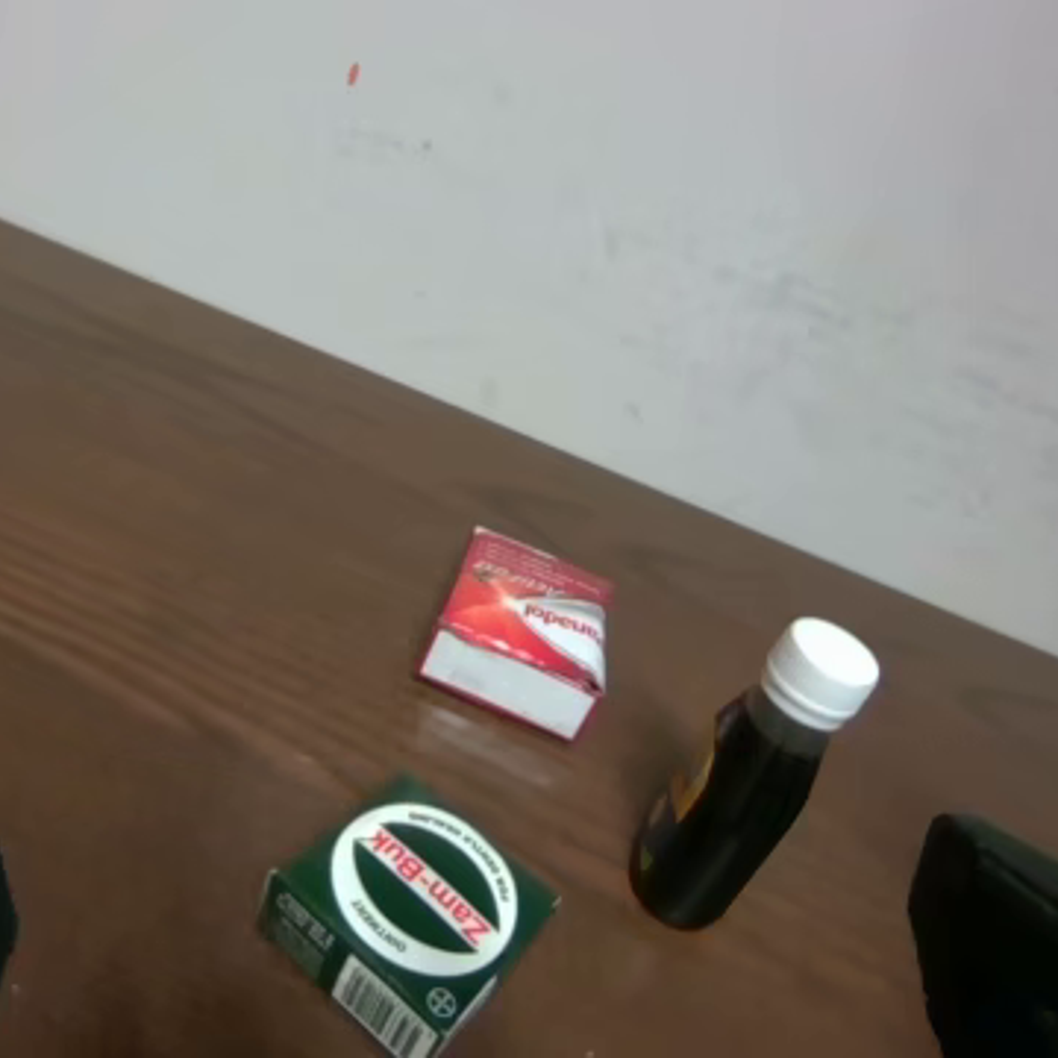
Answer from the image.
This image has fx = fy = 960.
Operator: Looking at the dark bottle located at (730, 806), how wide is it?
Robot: 3.3 centimetres
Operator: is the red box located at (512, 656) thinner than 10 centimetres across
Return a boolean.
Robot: true
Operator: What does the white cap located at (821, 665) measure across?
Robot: 2.9 centimetres
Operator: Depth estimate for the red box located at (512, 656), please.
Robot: 36.6 centimetres
